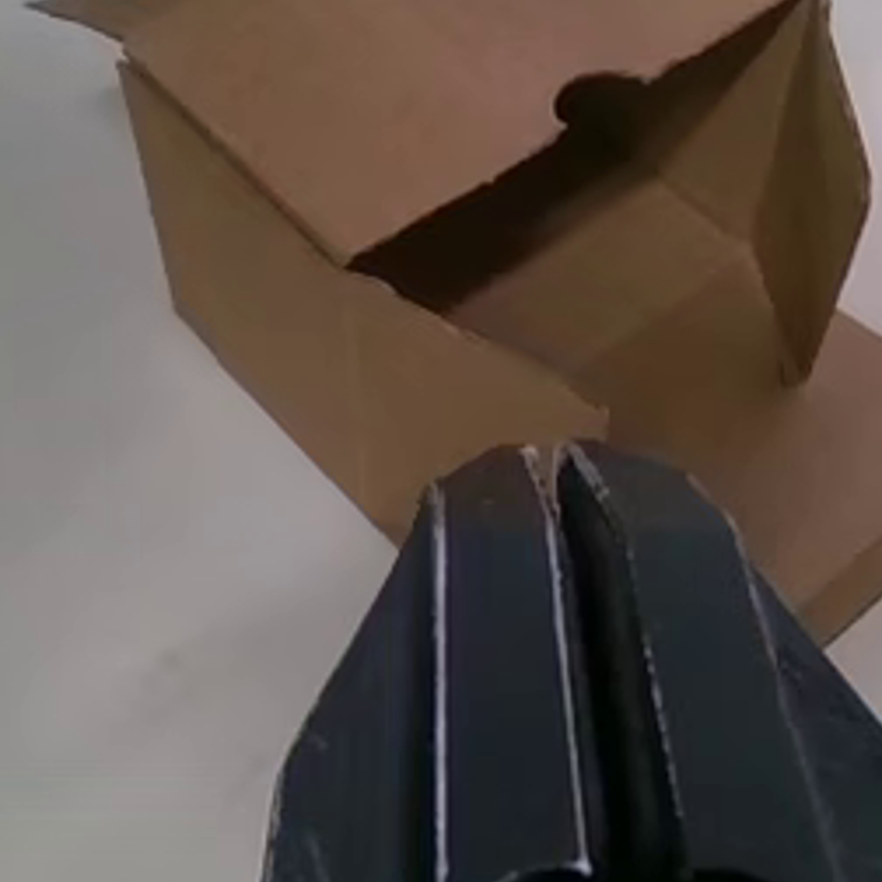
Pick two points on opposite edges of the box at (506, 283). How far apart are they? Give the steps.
True size ≈ 11.3 cm
Opposite edges: (271, 409), (845, 102)
Size in pixels = √((845 - 271)² + (409 - 102)²) = 651 px
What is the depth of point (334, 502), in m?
0.254
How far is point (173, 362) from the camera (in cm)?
27.4
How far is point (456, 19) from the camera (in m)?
0.222
